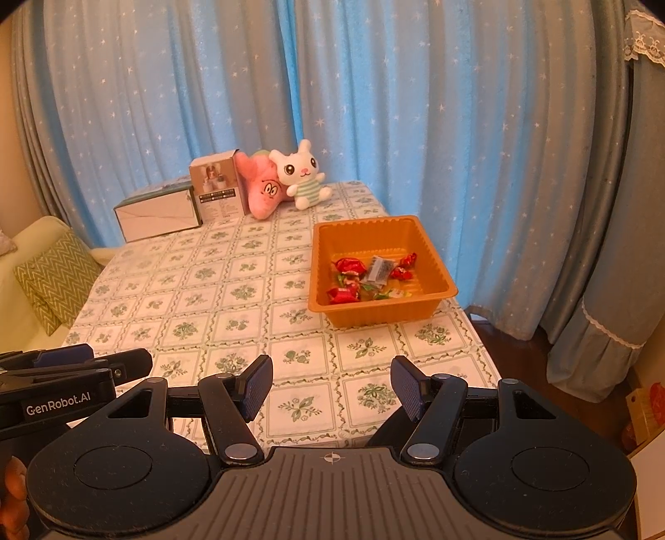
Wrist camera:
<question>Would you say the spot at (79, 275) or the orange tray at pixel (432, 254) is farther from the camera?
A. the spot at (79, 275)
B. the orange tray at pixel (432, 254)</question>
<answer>A.</answer>
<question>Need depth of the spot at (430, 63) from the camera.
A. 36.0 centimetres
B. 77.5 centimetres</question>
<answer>B.</answer>
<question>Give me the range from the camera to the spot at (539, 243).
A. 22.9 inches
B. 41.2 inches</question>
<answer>B.</answer>
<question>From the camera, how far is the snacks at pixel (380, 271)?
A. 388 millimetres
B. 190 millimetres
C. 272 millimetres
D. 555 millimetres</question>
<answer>D.</answer>
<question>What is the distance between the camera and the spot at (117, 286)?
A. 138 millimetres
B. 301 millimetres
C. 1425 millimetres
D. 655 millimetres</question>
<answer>D.</answer>
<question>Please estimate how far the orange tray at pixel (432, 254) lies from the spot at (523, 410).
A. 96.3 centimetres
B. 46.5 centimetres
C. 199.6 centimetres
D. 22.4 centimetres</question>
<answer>B.</answer>
